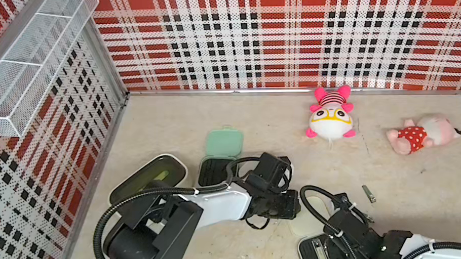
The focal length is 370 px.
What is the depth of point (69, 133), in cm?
98.9
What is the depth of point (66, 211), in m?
0.97
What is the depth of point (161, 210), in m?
0.55
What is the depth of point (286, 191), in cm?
87.1
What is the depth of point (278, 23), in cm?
108.7
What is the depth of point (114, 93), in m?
1.22
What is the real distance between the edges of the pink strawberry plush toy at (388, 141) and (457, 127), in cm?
20.3
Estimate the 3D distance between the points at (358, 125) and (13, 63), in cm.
88.2
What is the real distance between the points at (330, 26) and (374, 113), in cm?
31.1
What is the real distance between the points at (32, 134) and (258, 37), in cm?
64.2
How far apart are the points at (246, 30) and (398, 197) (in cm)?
64.6
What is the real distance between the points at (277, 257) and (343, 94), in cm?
52.4
